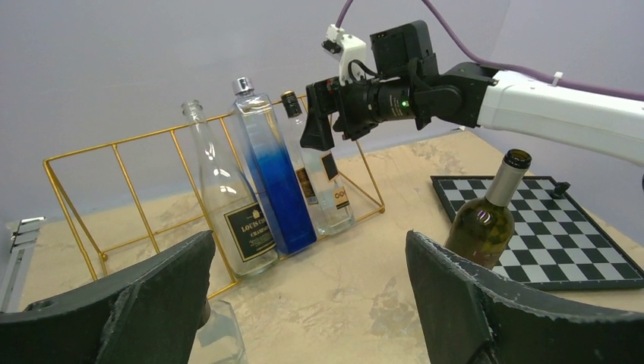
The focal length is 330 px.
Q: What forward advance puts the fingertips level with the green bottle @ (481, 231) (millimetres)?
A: Around 153 millimetres forward.
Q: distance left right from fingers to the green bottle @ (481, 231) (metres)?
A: Around 0.208 metres to the right.
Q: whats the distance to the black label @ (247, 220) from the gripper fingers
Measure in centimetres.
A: About 37.9 centimetres straight-line.
